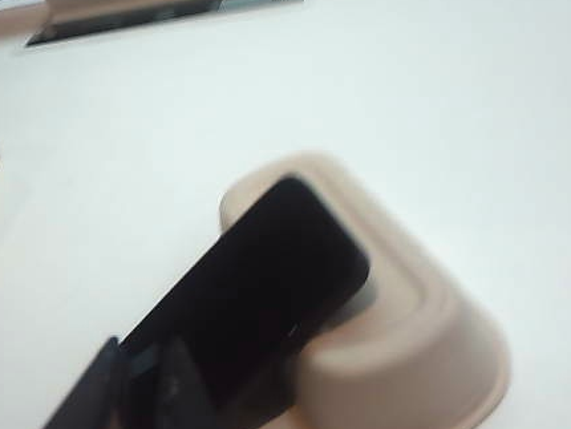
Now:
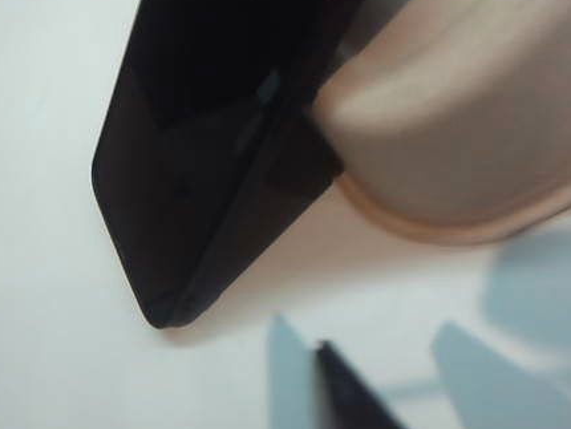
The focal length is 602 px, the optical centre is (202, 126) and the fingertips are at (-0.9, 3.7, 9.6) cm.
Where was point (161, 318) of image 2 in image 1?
out of view
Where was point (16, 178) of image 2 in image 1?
[28, 346]
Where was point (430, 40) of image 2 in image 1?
[372, 333]
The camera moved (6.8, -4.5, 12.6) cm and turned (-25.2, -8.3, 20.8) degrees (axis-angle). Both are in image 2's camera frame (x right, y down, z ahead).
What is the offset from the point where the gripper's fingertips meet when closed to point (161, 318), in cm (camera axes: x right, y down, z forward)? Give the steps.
Same point in image 1: out of view, so can't triangulate
Depth: about 20.2 cm
Right of the camera = (x - centre x) * depth / focal length = (161 - 202) * 20.2 / 602 = -1.4 cm
Down from the camera = (y - centre y) * depth / focal length = (318 - 126) * 20.2 / 602 = 6.4 cm
From the fingertips = (right, down, depth) - fingertips = (-1.4, 6.4, 20.2) - (-0.9, 3.7, 9.6) = (-0.5, 2.7, 10.6) cm
If I closed now, would that point be between the fingertips? no
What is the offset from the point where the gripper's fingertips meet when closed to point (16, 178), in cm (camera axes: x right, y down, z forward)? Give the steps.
Same point in image 1: (28, 346)
Lens distortion: small
With the camera's turn undone = (28, 346) rotated by (25.2, 8.3, -20.8) degrees = (163, 103)
Shift in x = 163 - 16 = 147 px
Pixels from centre = 163 - 202 = -39 px
Depth = (focal length * move right - pixels from centre * move ahead) / shift = (602 * 6.8 - (-39) * 12.6) / 147 = (4093.6 - (-491.4)) / 147 = 4585 / 147 = 31.2 cm
Right of the camera = (x - centre x) * depth / focal length = (16 - 202) * 31.2 / 602 = -9.6 cm
Down from the camera = (y - centre y) * depth / focal length = (178 - 126) * 31.2 / 602 = 2.7 cm
From the fingertips = (right, down, depth) - fingertips = (-9.6, 2.7, 31.2) - (-0.9, 3.7, 9.6) = (-8.7, -1.0, 21.6) cm
If I closed now, would that point be between the fingertips? no
